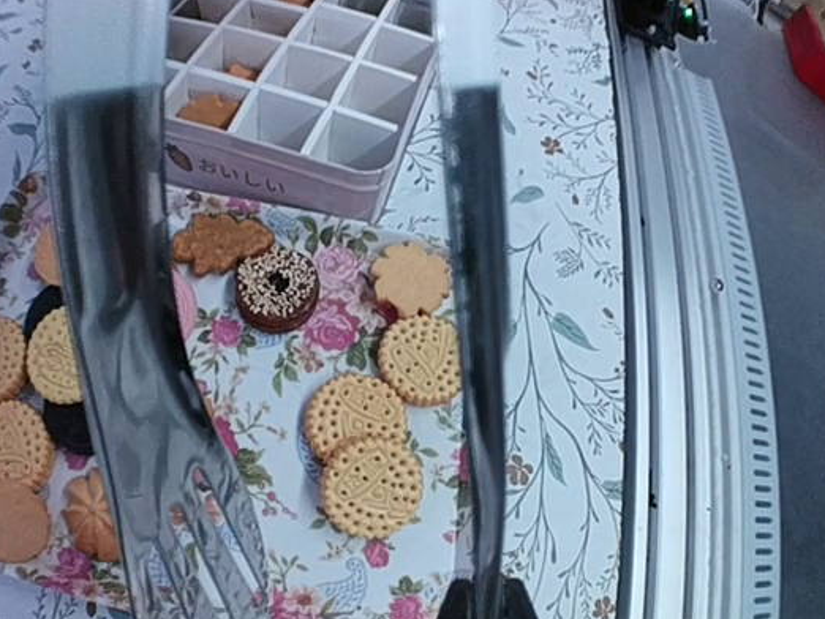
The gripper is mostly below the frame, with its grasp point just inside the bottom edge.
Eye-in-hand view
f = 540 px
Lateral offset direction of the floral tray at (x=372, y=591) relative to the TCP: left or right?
The answer is left.
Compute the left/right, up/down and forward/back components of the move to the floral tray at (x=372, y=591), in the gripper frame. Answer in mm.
Move 54 millimetres to the left, 123 millimetres down and 91 millimetres forward.
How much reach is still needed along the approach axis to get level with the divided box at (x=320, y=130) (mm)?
Close to 215 millimetres.
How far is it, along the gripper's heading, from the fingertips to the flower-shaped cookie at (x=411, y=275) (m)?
0.205 metres along the approach axis.
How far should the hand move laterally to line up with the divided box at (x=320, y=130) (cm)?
8.7 centimetres to the left, approximately.
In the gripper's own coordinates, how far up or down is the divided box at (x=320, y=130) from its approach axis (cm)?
The up/down move of the end effector in its own frame that lines it up with the divided box at (x=320, y=130) is 6.9 centimetres up.
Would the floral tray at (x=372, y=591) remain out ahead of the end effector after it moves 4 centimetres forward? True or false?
True
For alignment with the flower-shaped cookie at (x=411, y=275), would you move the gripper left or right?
That's left.
